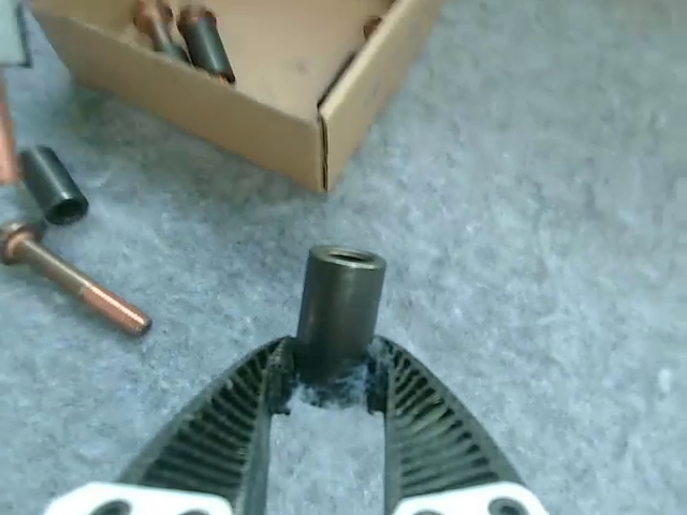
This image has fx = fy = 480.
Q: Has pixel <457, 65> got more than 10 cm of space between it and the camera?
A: yes
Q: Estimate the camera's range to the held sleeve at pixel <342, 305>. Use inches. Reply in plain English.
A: The distance from the camera to the held sleeve at pixel <342, 305> is 4.0 in.
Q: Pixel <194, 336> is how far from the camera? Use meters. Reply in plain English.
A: Pixel <194, 336> sits 0.198 m from the camera.
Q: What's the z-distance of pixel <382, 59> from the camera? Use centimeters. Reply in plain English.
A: Seen from the camera, pixel <382, 59> lies at a depth of 21.3 cm.
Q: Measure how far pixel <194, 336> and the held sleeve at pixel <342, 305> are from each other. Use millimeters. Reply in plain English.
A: Measured point to point, pixel <194, 336> and the held sleeve at pixel <342, 305> are 117 mm apart.
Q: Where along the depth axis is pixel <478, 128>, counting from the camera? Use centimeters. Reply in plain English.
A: Looking through the camera, pixel <478, 128> is about 25.1 cm away.
